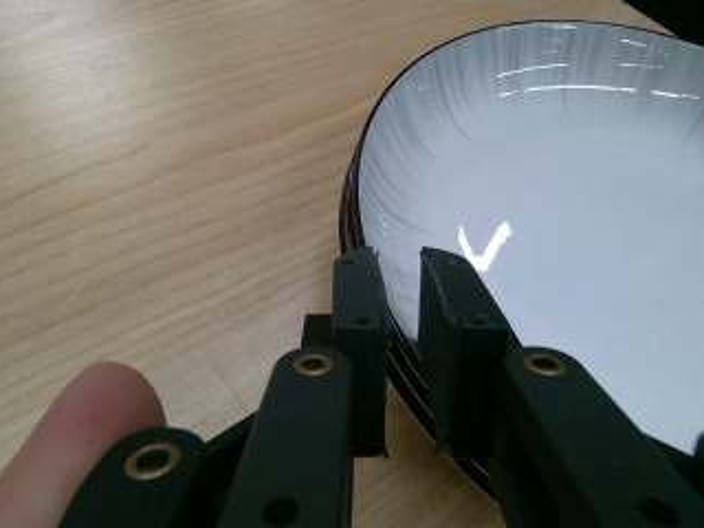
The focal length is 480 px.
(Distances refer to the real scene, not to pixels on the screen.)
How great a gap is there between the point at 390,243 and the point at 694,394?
0.322ft

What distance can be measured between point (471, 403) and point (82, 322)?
0.382 feet

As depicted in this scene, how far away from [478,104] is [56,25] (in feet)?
0.606

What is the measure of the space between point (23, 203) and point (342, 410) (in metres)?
0.149

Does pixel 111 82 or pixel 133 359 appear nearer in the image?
pixel 133 359

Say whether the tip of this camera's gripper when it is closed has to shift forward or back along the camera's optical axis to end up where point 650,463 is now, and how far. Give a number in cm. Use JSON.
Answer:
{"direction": "back", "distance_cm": 6.3}

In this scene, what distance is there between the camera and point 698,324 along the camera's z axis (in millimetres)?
157

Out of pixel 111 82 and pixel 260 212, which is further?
pixel 111 82

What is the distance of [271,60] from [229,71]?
0.070 ft

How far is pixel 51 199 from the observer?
0.523 feet

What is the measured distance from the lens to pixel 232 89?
0.673 feet

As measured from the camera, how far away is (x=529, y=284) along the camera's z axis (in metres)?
0.157

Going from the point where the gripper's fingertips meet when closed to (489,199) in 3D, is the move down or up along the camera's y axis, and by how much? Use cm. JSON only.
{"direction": "up", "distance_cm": 3.1}

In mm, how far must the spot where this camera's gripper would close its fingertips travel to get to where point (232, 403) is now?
57

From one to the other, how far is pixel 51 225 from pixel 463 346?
14.2 centimetres

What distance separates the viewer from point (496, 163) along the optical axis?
17.8 centimetres

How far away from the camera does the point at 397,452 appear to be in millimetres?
132

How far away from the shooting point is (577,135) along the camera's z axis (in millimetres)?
189

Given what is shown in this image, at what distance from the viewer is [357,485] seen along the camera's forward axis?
0.126 m

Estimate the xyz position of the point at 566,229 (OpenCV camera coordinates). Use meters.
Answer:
(0.077, -0.012, 0.171)

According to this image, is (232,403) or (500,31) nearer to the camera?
(232,403)

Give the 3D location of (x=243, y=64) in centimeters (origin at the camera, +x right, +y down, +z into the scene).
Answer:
(-4.9, -9.0, 21.5)

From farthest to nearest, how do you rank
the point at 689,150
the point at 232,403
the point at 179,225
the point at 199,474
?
the point at 689,150 → the point at 179,225 → the point at 232,403 → the point at 199,474

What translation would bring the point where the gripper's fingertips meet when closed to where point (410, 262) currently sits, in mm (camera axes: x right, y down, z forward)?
(6, -8, 27)

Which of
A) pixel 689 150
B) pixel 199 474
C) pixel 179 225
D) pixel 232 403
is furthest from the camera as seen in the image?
pixel 689 150

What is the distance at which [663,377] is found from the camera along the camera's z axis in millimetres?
140

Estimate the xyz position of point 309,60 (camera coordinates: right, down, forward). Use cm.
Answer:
(-2.0, -9.6, 22.6)
